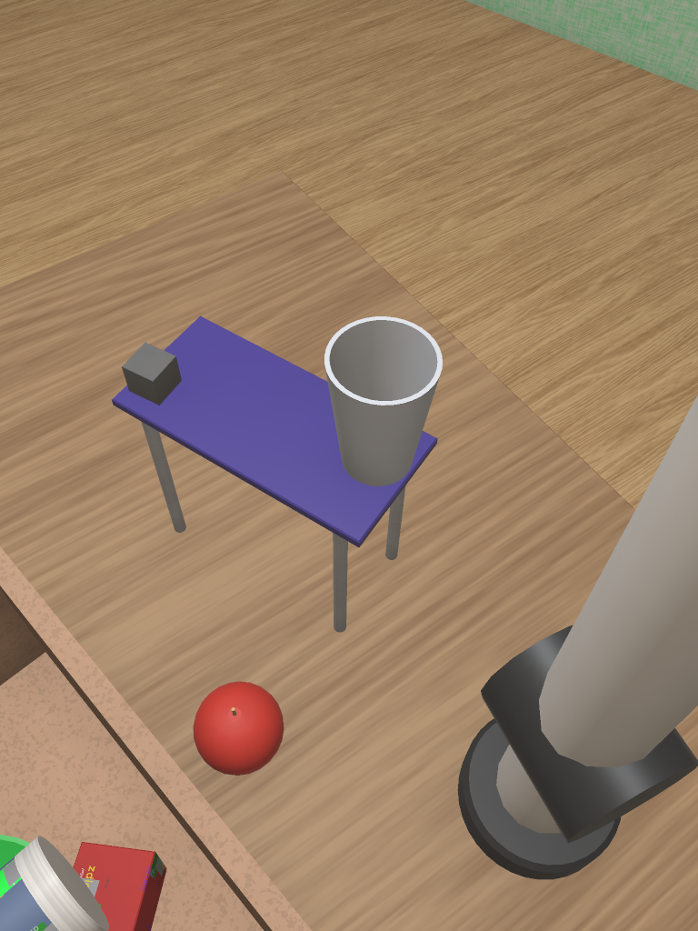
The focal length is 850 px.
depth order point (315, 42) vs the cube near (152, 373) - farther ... point (315, 42)
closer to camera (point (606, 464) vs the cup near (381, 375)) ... the cup near (381, 375)
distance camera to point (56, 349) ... 0.851m
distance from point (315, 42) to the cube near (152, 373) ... 2.504m
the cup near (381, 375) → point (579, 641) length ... 0.226m
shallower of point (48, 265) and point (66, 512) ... point (66, 512)
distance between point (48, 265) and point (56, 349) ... 1.403m
